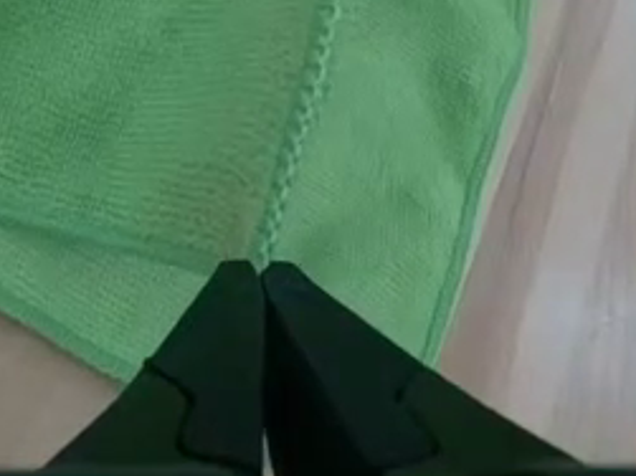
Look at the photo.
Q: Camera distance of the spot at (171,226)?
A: 178 millimeters
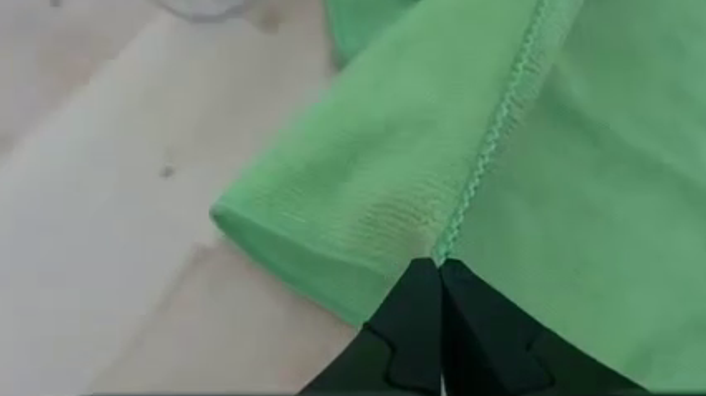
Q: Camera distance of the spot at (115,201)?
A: 235 millimeters
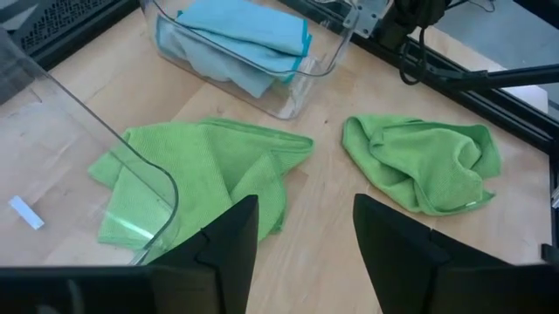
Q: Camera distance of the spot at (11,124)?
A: 311 millimeters
